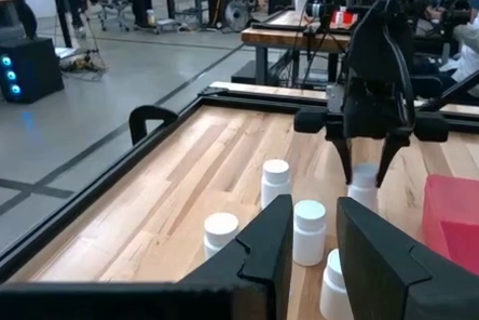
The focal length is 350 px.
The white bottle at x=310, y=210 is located 0.29 meters from the end effector's fingertips.
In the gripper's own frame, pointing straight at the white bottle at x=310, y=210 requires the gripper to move down.
